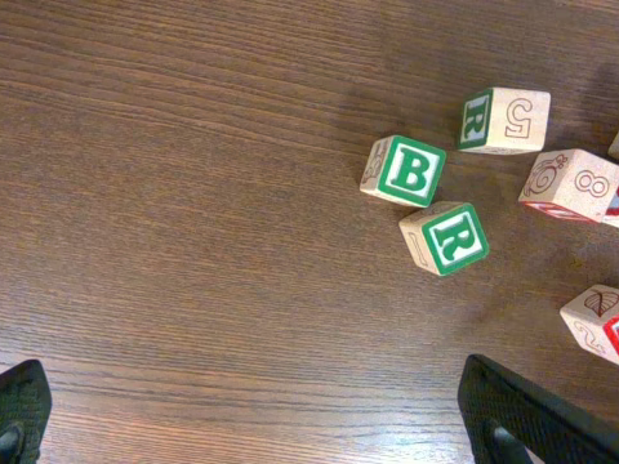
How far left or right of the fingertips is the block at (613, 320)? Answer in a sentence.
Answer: Lining my fingers up with the block at (613, 320) takes a sideways move of 19.4cm right.
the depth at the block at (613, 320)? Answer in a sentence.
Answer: The range from the camera to the block at (613, 320) is 22.5cm.
